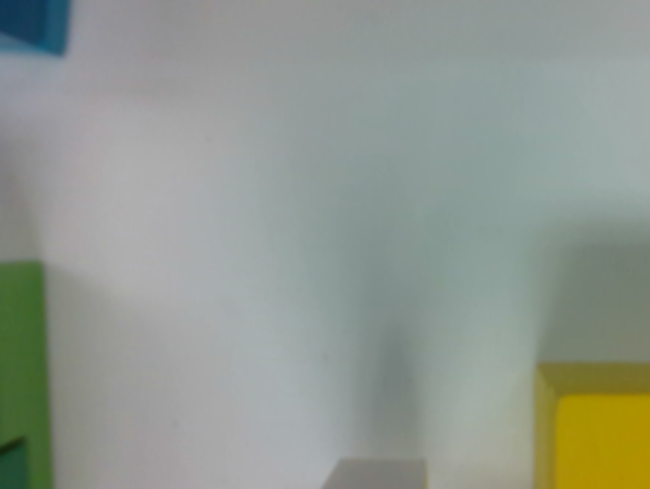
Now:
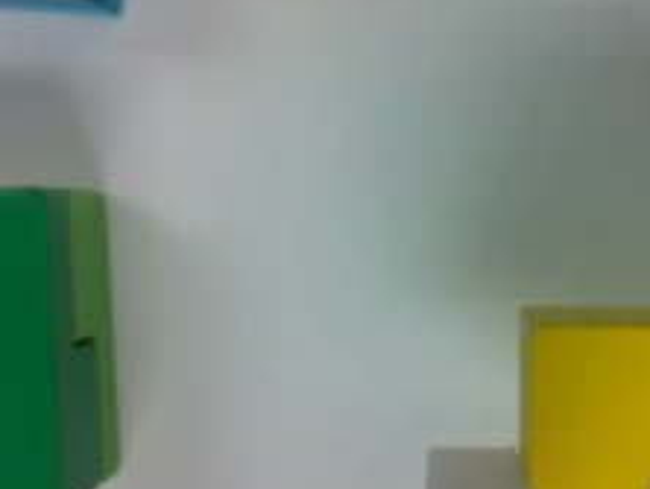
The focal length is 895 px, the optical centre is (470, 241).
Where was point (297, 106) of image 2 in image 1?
[270, 161]
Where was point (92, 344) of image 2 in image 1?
[22, 445]
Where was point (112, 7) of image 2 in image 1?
[55, 47]
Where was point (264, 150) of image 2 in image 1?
[232, 212]
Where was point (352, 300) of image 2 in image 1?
[333, 387]
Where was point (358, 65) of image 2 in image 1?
[343, 114]
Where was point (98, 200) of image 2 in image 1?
[35, 271]
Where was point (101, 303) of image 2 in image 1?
[34, 393]
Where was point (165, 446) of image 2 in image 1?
out of view
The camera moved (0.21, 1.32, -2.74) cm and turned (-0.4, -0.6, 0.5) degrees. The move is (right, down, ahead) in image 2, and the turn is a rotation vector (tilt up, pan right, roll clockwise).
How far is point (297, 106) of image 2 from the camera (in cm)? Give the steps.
In image 1: (270, 161)
Lens distortion: small
With the camera's turn undone = (270, 161) rotated by (0.4, 0.6, -0.5) degrees = (279, 157)
Shift in y = 157 - 106 = 51 px
Pixels from centre = 157 - 241 = -84 px
Depth = (focal length * move down - pixels from centre * move ahead) / shift = (895 * 1.32 - (-84) * (-2.74)) / 51 = (1181.4 - 230.16) / 51 = 951.24 / 51 = 18.7 cm
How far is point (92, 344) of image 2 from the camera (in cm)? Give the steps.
In image 1: (22, 445)
Lens distortion: small
With the camera's turn undone = (22, 445) rotated by (0.4, 0.6, -0.5) degrees = (36, 441)
Shift in y = 441 - 344 = 97 px
Pixels from centre = 441 - 241 = 200 px
Depth = (focal length * move down - pixels from centre * move ahead) / shift = (895 * 1.32 - 200 * (-2.74)) / 97 = (1181.4 - (-548)) / 97 = 1729.4 / 97 = 17.8 cm
